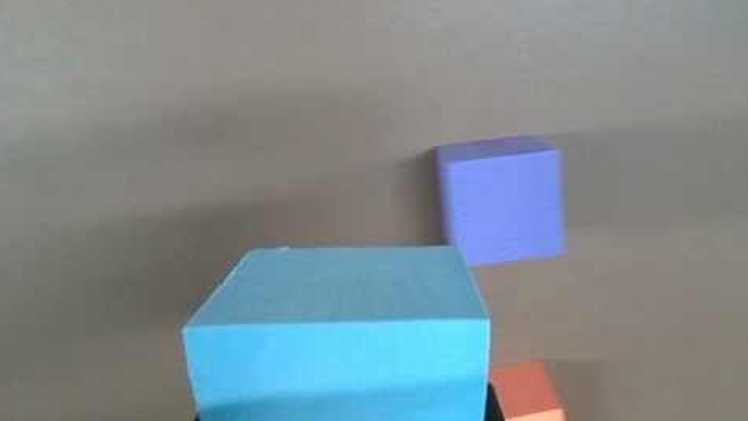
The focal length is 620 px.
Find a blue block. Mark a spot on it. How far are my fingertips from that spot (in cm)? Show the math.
Where the fingertips would meet: pixel (354, 410), depth ≈ 16.4 cm
Blue block: pixel (339, 359), depth ≈ 12.0 cm
Forward = object depth − fingertip depth = 12.0 − 16.4 = -4.4 cm
Right of the fingertips ≈ 0.0 cm
Down from the fingertips ≈ -2.6 cm
Straight-line distance = √(forward² + right² + down²) = √((-4.4)² + 0.0² + (-2.6)²) = 5.1 cm
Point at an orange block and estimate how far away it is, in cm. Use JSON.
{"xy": [529, 402], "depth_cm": 37.4}
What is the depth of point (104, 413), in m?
0.420
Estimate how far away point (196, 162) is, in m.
0.380
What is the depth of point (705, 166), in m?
0.388
